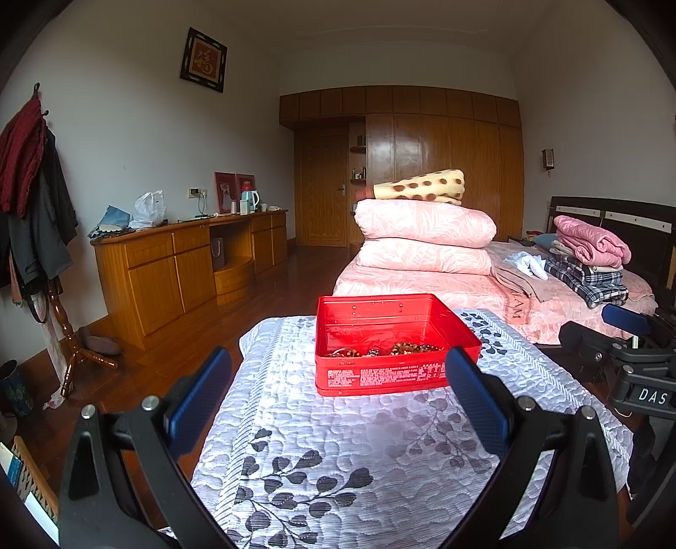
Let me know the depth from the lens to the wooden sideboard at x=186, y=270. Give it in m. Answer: It's 1.555m away.
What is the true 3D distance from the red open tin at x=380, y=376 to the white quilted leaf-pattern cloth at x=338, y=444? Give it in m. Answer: Looks like 0.112m.
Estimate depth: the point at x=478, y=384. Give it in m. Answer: About 0.076m from the camera.
